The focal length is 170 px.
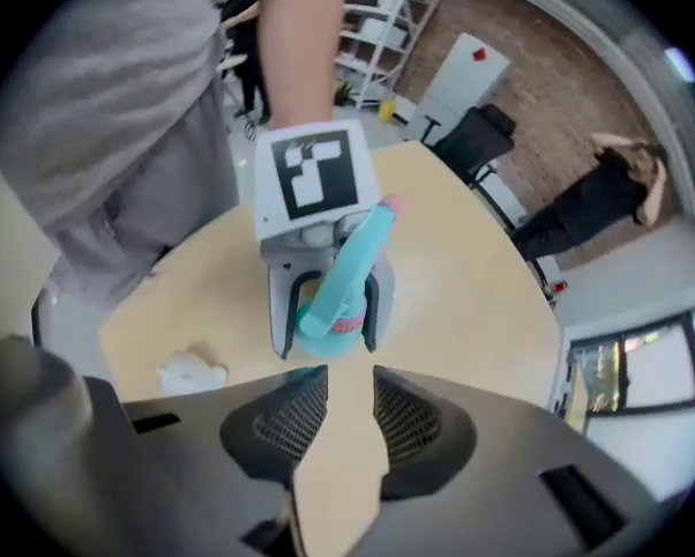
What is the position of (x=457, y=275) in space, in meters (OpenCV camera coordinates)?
(0.260, -0.008, 0.371)

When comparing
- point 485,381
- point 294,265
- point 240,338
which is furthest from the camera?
point 485,381

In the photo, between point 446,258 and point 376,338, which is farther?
point 446,258

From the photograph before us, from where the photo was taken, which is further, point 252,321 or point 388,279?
point 252,321

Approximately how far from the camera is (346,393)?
246mm

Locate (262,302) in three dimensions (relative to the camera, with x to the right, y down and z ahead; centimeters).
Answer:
(-14.0, 3.9, 26.9)

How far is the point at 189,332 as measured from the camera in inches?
8.81

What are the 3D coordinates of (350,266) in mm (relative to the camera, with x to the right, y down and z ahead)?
(1, -6, 90)

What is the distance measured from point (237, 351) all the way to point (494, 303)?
577 mm

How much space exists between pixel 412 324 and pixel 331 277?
26.6 cm

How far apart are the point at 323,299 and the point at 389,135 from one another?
2792mm

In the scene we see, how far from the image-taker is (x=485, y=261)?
415 mm

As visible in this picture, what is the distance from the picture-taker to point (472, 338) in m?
0.325

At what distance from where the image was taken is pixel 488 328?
34.4cm

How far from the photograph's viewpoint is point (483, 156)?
3.666 ft

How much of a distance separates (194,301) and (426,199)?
0.577 m

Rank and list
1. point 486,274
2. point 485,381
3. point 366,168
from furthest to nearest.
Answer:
point 486,274
point 485,381
point 366,168

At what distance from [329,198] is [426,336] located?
29.8 cm

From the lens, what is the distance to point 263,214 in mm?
108

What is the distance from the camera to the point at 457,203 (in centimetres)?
46.8

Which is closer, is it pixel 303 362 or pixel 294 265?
pixel 294 265

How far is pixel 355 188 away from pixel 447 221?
416 millimetres

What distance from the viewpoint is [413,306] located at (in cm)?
31.9
